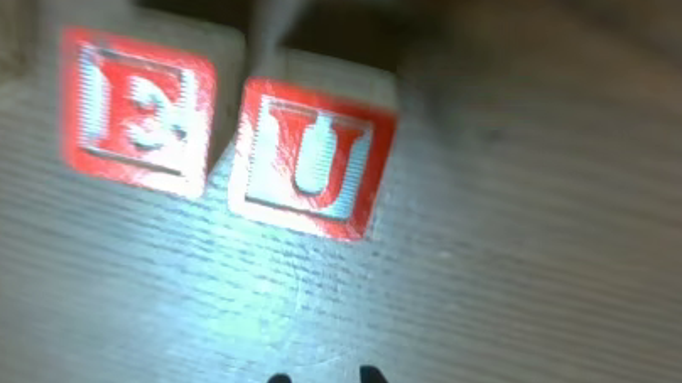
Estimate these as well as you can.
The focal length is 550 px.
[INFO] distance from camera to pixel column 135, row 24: 13.0 centimetres
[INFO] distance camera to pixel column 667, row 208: 14.2 centimetres
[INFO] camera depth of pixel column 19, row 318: 16.9 centimetres
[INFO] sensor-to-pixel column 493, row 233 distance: 14.8 centimetres
